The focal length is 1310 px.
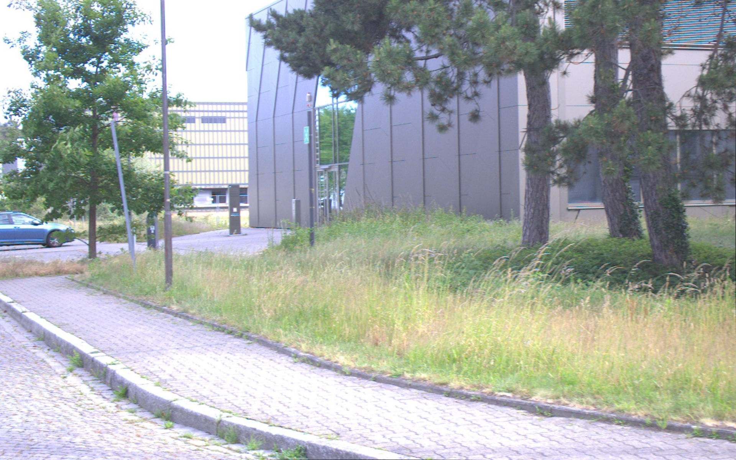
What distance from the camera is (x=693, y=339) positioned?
34.4ft

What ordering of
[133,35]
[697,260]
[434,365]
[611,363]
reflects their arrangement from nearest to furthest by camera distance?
[611,363]
[434,365]
[697,260]
[133,35]

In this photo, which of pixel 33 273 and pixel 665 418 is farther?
pixel 33 273

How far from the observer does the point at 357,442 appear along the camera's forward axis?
334 inches

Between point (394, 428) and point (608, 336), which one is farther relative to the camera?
point (608, 336)

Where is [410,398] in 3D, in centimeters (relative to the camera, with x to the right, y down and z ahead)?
(34, 129, 986)

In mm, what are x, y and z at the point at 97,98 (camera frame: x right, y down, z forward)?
(-5966, -2797, 29196)

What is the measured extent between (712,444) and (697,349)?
4.64 feet

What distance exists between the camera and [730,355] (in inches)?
416

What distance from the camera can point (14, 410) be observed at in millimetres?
10194

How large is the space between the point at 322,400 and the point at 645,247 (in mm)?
16039

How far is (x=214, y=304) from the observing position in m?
16.7

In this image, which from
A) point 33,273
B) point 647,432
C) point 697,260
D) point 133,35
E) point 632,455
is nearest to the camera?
point 632,455

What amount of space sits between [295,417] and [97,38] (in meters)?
22.5

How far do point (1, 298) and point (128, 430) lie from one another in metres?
14.6

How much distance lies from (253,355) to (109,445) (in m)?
3.70

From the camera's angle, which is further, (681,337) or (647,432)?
(681,337)

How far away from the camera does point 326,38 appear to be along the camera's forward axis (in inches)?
843

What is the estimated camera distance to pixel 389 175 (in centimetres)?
4635

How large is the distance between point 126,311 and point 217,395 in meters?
7.91

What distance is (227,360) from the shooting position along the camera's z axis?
1217 cm

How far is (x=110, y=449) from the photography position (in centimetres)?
858

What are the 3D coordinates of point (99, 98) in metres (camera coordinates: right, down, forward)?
(-5.92, -2.80, 29.29)
